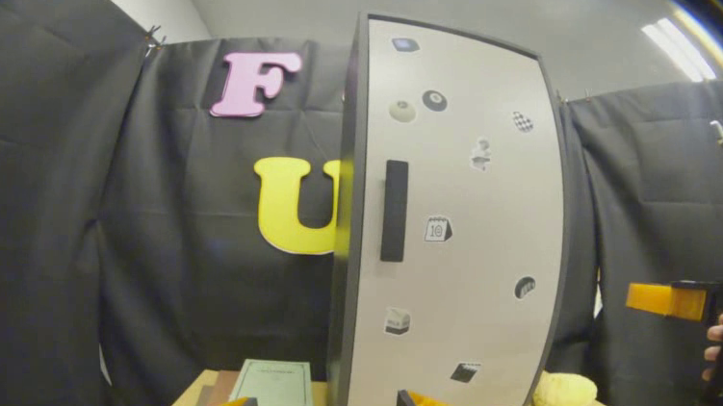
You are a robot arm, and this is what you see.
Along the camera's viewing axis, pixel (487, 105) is 49 cm out.
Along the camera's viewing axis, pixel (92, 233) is 70 cm out.
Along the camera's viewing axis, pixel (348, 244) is 43 cm out.
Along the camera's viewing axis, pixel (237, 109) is 101 cm out.
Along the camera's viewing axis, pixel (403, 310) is 42 cm out.
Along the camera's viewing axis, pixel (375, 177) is 44 cm out.
